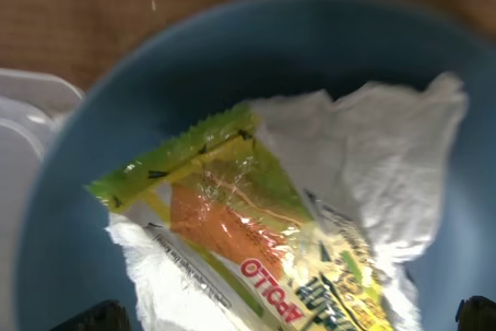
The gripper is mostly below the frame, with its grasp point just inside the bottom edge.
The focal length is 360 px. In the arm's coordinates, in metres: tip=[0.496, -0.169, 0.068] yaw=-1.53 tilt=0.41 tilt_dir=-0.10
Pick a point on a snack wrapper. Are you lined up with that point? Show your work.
Snack wrapper: pixel (258, 231)
Going straight down, the gripper lands at: (282, 276)
Offset right in the image ≈ -0.008 m
Offset up in the image ≈ 0.018 m
Image right, in the arm's axes = (cos(yaw), sin(yaw)) = (cos(-1.53), sin(-1.53)) = (0.041, -0.999)
Image up, in the arm's axes = (-sin(yaw), cos(yaw)) = (0.999, 0.041)
Move = offset right × image right + offset up × image up = -0.008 × (0.041, -0.999) + 0.018 × (0.999, 0.041) = (0.018, 0.009) m
Target = tip + move = (0.496, -0.169) + (0.018, 0.009) = (0.514, -0.160) m
Length of the move = √(0.018² + 0.009²) = 0.02012 m
Lined up (within 0.02 m)? 0.02012 ≥ 0.02, so no
